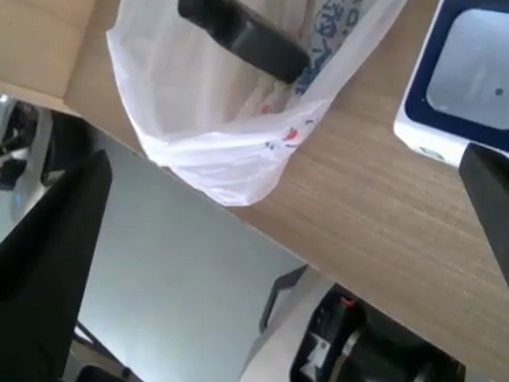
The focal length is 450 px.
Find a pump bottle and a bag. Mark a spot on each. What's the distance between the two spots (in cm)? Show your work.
Pump bottle: at (249, 30), depth ≈ 36.9 cm
Bag: at (220, 146), depth ≈ 34.8 cm
Offset in the image plane ≈ 10.0 cm
Depth offset = 36.9 - 34.8 = 2.1 cm
Distance = √(offset in the image plane² + depth offset²) = √(10.0² + 2.1²) = 10.2 cm
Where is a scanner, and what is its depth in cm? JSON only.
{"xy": [501, 71], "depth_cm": 27.5}
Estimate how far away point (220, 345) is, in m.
1.399
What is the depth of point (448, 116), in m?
0.293
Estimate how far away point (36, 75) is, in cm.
69.0
